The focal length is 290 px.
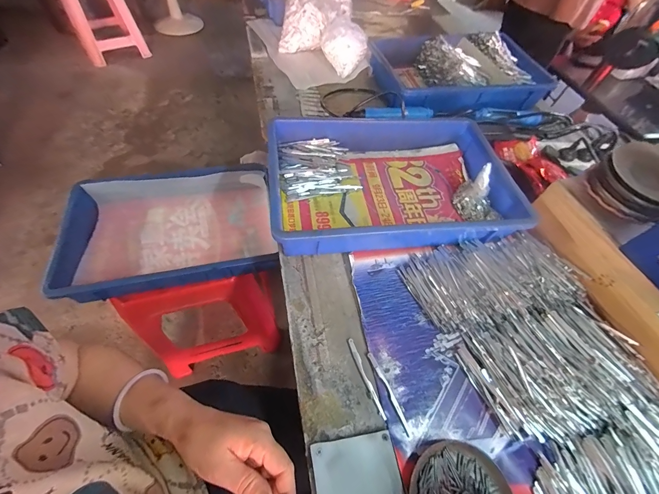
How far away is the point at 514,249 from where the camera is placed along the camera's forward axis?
0.485 meters

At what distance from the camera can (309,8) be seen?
2.665 ft

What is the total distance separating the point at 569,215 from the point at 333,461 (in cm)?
51.6

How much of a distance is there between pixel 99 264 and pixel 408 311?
63.3cm

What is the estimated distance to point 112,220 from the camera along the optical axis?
26.15 inches

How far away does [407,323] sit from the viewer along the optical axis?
42.6 centimetres

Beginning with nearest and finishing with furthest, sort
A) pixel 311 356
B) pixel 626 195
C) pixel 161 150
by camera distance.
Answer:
pixel 311 356, pixel 626 195, pixel 161 150

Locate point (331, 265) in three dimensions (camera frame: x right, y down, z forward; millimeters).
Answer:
(3, 30, 469)

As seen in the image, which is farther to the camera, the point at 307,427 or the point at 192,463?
the point at 307,427

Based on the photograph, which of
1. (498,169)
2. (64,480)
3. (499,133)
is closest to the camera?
(64,480)

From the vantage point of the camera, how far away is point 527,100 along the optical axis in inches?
30.02

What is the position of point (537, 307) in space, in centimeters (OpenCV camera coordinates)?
(31.5, 9.1, 43.1)

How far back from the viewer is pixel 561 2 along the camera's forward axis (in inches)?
39.07

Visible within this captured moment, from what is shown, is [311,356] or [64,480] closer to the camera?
[64,480]

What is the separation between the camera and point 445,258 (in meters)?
0.478

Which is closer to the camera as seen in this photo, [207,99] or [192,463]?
[192,463]

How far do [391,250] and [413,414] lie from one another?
24.4 cm

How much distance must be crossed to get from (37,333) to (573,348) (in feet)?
2.105

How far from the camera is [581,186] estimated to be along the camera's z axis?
1.541 feet

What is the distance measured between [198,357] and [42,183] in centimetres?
135.5

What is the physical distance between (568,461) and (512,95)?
78.9cm

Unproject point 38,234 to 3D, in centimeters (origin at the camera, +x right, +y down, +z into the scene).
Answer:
(-134.8, -5.7, 132.0)

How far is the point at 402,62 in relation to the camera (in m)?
0.883
